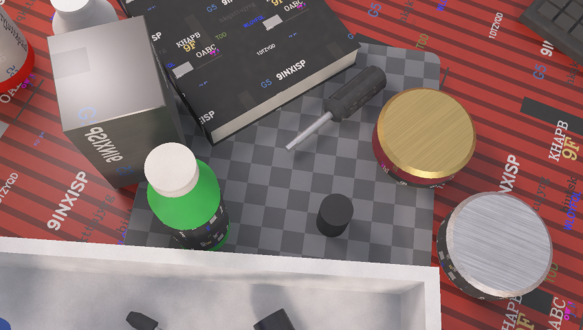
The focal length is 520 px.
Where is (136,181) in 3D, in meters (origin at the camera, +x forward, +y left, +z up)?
(0.449, 0.133, -0.014)

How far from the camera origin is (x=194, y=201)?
0.33 m

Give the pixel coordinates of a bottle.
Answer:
(186, 198)

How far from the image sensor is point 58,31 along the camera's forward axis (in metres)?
0.41

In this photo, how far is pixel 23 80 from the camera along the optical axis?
485mm

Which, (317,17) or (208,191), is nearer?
(208,191)

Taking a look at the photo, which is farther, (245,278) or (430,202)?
(430,202)

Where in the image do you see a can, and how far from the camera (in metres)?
(423,137), 0.439 metres

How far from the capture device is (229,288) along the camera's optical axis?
0.42 metres

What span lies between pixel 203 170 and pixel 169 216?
0.04m

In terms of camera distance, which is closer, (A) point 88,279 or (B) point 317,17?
(A) point 88,279

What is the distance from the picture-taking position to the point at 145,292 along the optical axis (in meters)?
0.42

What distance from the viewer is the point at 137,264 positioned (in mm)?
366

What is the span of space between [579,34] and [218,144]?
0.36 metres

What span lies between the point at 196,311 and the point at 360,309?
131mm

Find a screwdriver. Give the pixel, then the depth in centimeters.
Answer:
(346, 101), 46.1 centimeters

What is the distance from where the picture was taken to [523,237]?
0.41 meters

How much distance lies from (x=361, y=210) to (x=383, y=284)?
0.276 ft

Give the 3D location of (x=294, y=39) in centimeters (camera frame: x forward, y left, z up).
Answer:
(47.3, -0.3, 11.4)

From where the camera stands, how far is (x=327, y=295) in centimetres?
42.2

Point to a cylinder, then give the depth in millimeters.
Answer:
(334, 215), 407 millimeters
